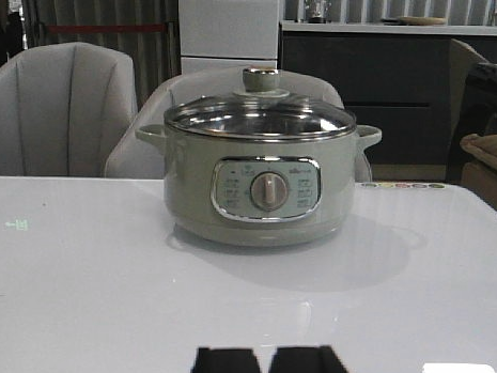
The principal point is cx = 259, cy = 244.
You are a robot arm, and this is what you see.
What translation vector, in millimetres, points from the camera to the lid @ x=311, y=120? Axes: x right, y down, z forward. (61, -145, 619)
